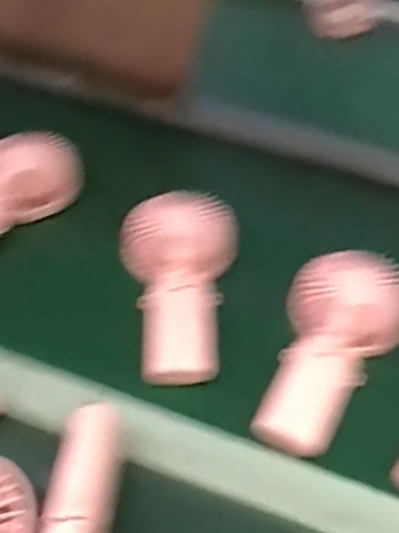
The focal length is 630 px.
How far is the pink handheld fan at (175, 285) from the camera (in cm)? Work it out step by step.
Edge pixels: (179, 190), (179, 385)
Physical span ≈ 16.6 cm
Span in pixels = 385 - 190 = 195 px
Distance from the camera = focal length · physical span / span in pixels = 630 · 16.6 / 195 = 53.6 cm
